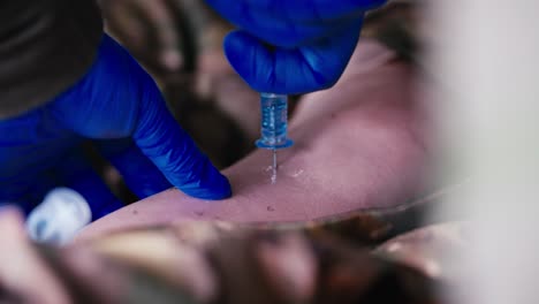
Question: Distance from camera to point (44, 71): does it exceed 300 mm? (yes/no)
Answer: Yes

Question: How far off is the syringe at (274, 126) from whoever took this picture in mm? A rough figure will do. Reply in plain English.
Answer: Along the camera's viewing axis, the syringe at (274, 126) is 542 mm out.

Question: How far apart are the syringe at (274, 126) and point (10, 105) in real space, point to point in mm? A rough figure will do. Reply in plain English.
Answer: The direct distance between the syringe at (274, 126) and point (10, 105) works out to 162 mm.

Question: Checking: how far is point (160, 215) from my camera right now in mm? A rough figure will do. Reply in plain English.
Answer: The z-distance from the camera to point (160, 215) is 504 mm.

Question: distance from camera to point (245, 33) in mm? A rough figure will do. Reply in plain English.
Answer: Measured from the camera, point (245, 33) is 502 mm away.

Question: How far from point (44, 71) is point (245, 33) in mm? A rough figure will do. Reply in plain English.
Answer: The distance separating point (245, 33) and point (44, 71) is roughly 117 mm.

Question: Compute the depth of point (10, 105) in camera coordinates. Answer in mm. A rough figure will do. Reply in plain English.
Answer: Point (10, 105) lies at roughly 441 mm from the camera.

